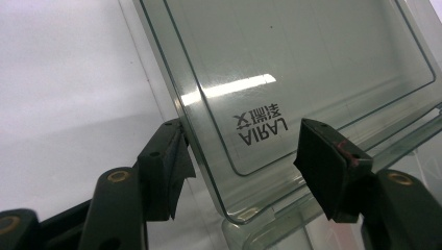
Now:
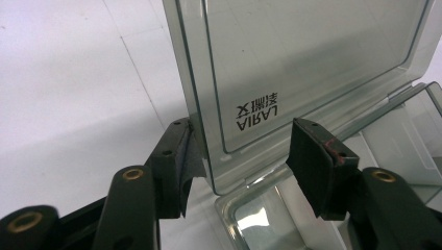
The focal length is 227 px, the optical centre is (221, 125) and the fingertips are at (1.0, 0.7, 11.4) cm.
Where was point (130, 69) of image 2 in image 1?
[124, 32]
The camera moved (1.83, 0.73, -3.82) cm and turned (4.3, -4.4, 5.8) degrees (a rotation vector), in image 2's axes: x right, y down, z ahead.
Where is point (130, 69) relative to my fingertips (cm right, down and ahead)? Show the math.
Match in image 1: (124, 32)
Lens distortion: small
Without the rotation = (124, 32) rotated by (-4.3, 4.4, -5.8) degrees = (139, 62)
Shift in x = 139 - 130 = 9 px, too small to triangulate
Depth ≈ 15.6 cm
Right of the camera = (x - centre x) * depth / focal length = (130 - 221) * 15.6 / 227 = -6.3 cm
Down from the camera = (y - centre y) * depth / focal length = (69 - 125) * 15.6 / 227 = -3.8 cm
Offset = (right, down, depth) - fingertips = (-6.3, -3.8, 15.6) - (1.0, 0.7, 11.4) = (-7.3, -4.5, 4.2) cm
Between the fingers? no
